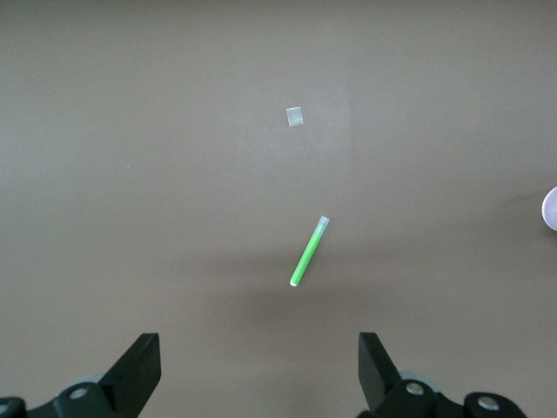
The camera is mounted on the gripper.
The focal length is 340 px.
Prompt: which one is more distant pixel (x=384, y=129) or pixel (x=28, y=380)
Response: Pixel (x=28, y=380).

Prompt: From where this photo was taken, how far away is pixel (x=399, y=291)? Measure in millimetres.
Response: 581 millimetres.

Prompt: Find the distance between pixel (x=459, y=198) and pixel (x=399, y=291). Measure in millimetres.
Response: 186 millimetres.

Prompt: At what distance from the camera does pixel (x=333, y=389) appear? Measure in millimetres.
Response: 608 millimetres.

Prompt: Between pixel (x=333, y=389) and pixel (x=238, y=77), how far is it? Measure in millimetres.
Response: 571 millimetres.

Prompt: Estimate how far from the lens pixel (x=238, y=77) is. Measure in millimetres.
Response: 557 millimetres.

